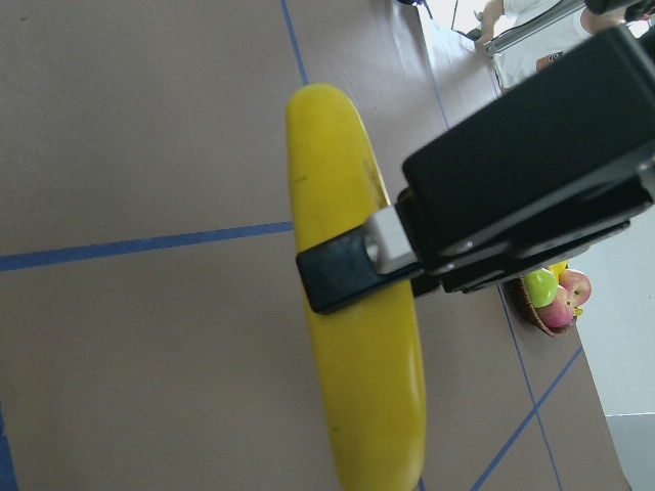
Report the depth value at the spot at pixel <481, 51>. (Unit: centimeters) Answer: About 119 centimeters from the camera.
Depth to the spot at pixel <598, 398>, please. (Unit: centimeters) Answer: 117 centimeters or so.
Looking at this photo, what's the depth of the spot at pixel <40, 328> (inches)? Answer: 12 inches.
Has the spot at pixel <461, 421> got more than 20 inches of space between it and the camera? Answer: Yes.
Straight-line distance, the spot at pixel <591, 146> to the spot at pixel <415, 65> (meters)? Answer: Best guess: 0.84 meters.
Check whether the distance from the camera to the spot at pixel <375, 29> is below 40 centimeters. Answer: No.
